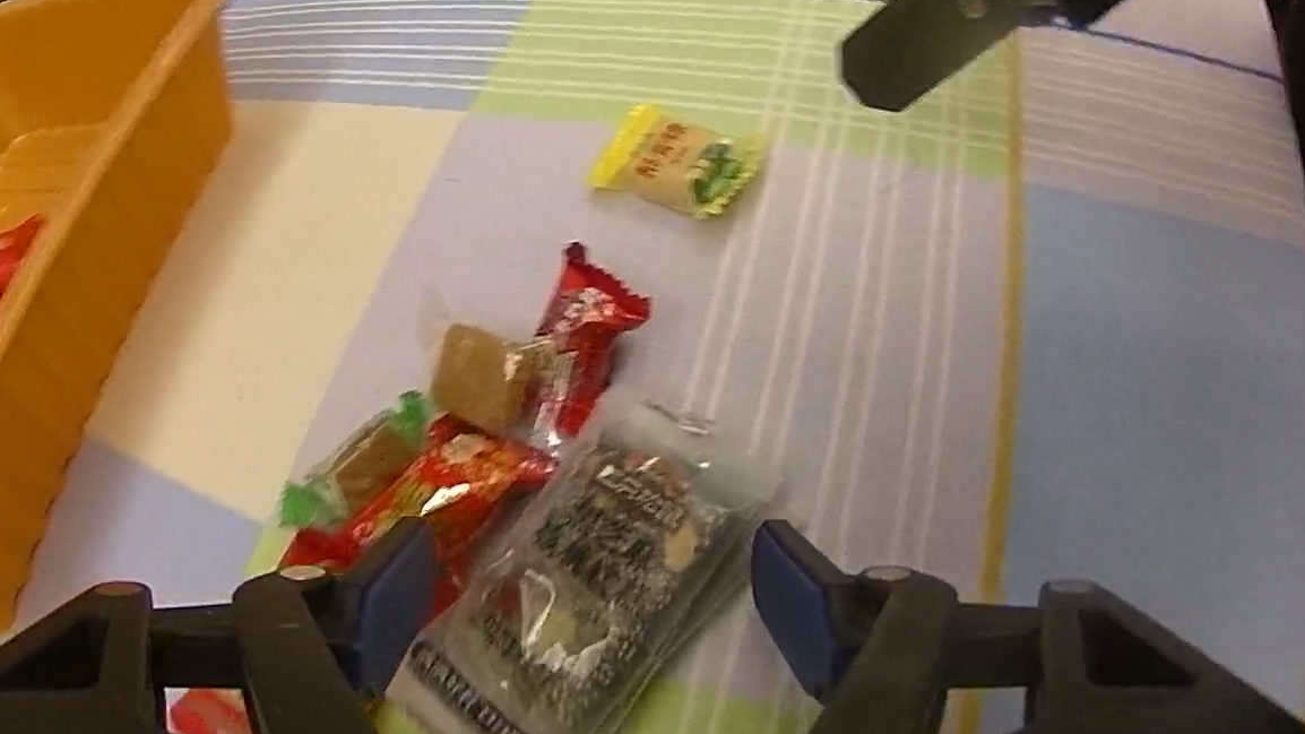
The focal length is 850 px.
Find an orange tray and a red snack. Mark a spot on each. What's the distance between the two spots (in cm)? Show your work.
Orange tray: pixel (84, 102), depth ≈ 32.0 cm
Red snack: pixel (593, 305), depth ≈ 19.1 cm
Gap in the image plane ≈ 24.8 cm
Depth gap = 32.0 - 19.1 = 12.9 cm
Total distance = sqrt(gap in the image plane^2 + depth gap^2) = sqrt(24.8^2 + 12.9^2) = 28.0 cm
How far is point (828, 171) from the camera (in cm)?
22.1
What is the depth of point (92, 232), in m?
0.219
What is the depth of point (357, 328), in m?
0.231
